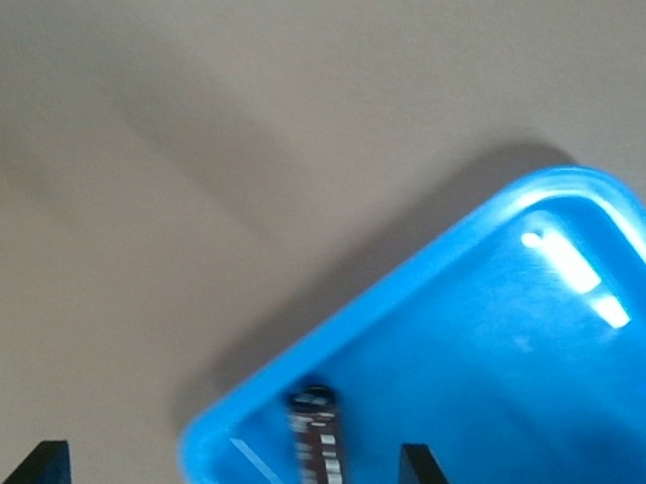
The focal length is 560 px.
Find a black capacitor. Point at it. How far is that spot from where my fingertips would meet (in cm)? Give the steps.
Where the fingertips would meet: pixel (234, 473), depth ≈ 16.4 cm
Black capacitor: pixel (319, 447), depth ≈ 29.3 cm
Ahead = object depth - fingertip depth = 29.3 - 16.4 = 12.9 cm
Right of the fingertips ≈ 3.6 cm
Down from the fingertips ≈ 3.5 cm
Straight-line distance = sqrt(ahead^2 + right^2 + down^2) = sqrt(12.9^2 + 3.6^2 + 3.5^2) = 13.8 cm
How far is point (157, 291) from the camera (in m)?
0.311
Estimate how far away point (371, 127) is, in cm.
26.9
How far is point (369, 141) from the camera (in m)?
0.271
